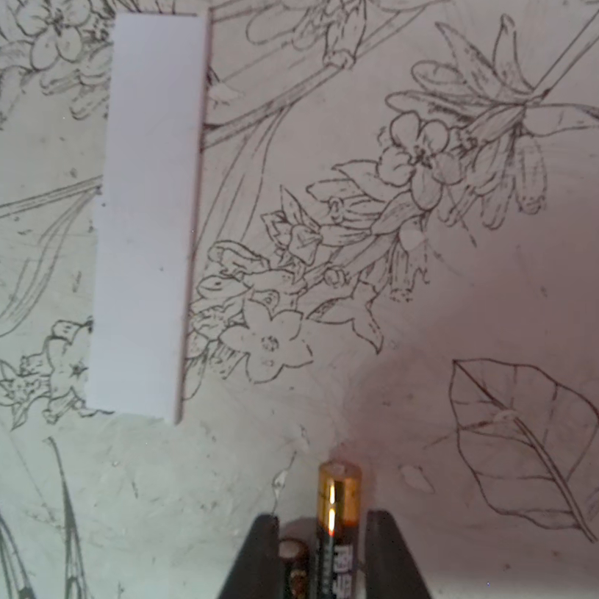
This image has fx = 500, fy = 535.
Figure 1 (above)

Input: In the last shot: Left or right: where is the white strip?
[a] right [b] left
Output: b
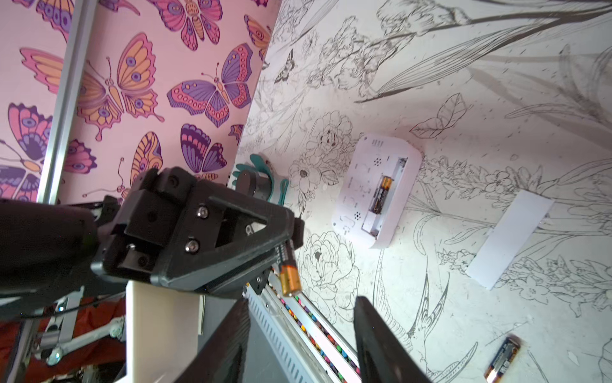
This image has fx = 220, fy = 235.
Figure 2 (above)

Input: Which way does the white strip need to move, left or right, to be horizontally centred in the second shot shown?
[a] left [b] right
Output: a
